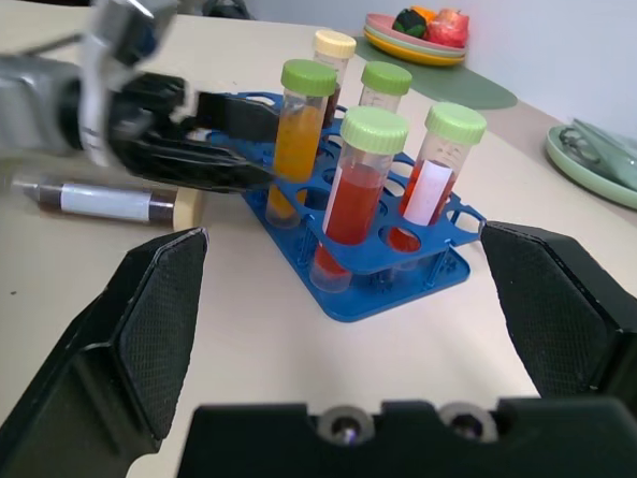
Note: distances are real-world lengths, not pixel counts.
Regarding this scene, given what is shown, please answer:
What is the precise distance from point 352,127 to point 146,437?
0.566 ft

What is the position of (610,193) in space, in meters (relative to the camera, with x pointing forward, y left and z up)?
(0.460, -0.316, 0.049)

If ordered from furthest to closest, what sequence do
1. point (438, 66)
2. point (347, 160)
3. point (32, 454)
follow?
point (438, 66), point (347, 160), point (32, 454)

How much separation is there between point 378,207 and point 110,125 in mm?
172

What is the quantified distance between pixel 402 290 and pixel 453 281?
4.3 cm

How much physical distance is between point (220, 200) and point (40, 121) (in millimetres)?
131

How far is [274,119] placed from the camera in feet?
0.994

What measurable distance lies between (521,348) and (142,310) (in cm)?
7.4

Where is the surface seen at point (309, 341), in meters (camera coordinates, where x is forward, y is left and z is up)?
(0.245, 0.005, -0.059)

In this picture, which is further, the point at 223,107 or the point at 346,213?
the point at 223,107

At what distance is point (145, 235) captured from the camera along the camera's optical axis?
28.1cm

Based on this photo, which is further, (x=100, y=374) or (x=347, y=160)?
(x=347, y=160)

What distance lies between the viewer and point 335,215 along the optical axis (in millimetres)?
243

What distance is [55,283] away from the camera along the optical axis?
0.780 feet

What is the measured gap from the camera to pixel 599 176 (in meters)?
0.460

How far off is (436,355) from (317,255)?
0.094 meters

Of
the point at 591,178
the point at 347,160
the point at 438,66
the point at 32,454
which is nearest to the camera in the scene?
the point at 32,454

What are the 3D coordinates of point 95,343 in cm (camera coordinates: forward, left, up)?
(6.0, 3.2, -1.5)

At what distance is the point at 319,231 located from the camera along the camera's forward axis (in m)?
0.255

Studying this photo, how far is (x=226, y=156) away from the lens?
0.773 feet

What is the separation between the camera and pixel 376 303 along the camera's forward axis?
0.898 feet

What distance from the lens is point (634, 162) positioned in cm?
44.3
